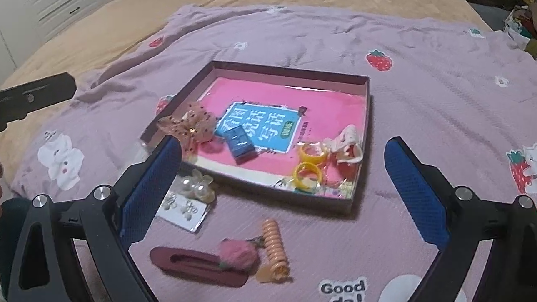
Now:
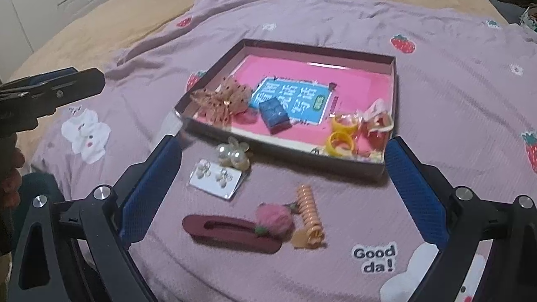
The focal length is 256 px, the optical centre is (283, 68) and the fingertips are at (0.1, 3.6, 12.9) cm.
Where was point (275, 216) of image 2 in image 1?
[238, 252]
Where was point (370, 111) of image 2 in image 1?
[339, 140]
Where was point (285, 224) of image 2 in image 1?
[249, 259]
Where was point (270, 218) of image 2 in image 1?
[233, 254]
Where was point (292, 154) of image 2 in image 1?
[256, 188]
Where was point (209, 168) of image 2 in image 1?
[175, 200]
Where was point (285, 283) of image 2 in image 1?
out of view
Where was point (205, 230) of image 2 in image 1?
[171, 264]
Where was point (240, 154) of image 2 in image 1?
[204, 187]
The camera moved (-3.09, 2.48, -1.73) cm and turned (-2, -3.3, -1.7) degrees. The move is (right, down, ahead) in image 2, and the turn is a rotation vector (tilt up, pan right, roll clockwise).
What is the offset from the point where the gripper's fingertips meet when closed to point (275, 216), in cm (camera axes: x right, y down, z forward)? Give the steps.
In image 1: (238, 252)
Lens distortion: too large to triangulate
Estimated depth ≈ 23.4 cm
Right of the camera ≈ -0.8 cm
Down from the camera ≈ 15.3 cm
From the fingertips = (right, down, depth) - fingertips = (-0.8, 15.3, 23.4) - (0.1, 3.6, 12.9) = (-0.9, 11.7, 10.5) cm
Is that point where the fingertips would close? no
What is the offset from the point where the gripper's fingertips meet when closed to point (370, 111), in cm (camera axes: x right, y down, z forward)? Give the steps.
In image 1: (339, 140)
Lens distortion: small
With the camera's turn undone = (339, 140) rotated by (2, 3.3, 1.7) degrees = (352, 133)
Disparity in y = 133 - 111 = 22 px
Pixels from centre = 133 - 68 = 65 px
Depth = (focal length × move down - pixels from centre × move ahead) / disparity = (256 × 2.48 - 65 × (-1.73)) / 22 = (634.88 - (-112.45)) / 22 = 747.33 / 22 = 34.0 cm
Right of the camera ≈ 12.2 cm
Down from the camera ≈ 6.0 cm
From the fingertips = (right, down, depth) - fingertips = (12.2, 6.0, 34.0) - (0.1, 3.6, 12.9) = (12.1, 2.4, 21.1) cm
Is that point where the fingertips would close? no
